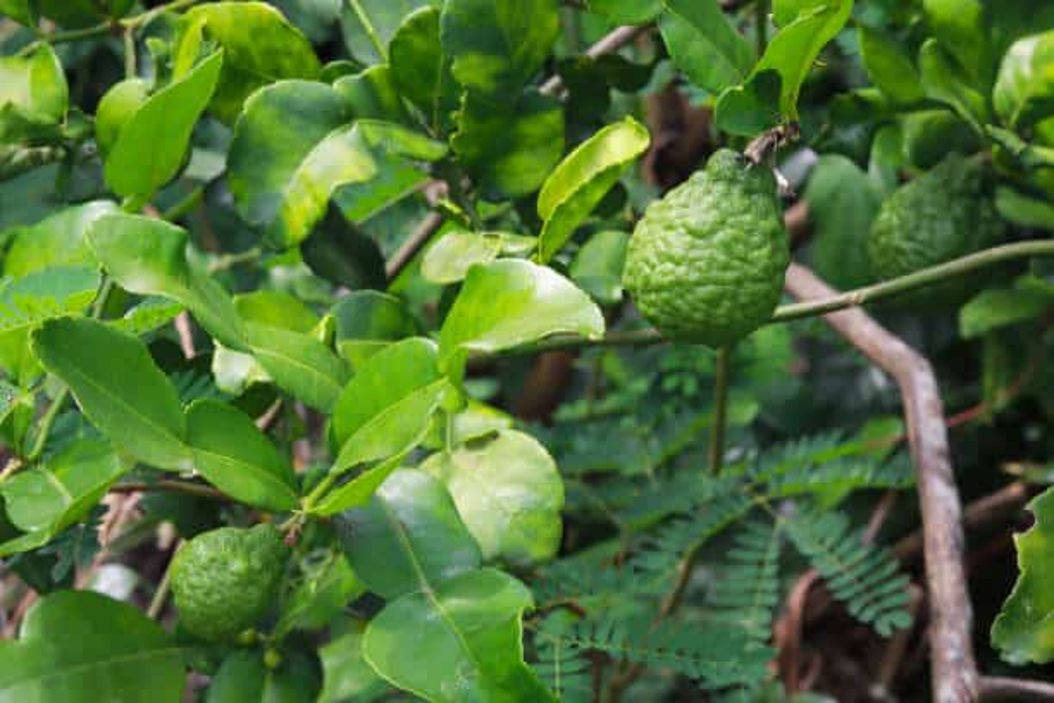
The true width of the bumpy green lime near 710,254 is 5 cm.
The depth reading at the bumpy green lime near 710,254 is 58 cm.
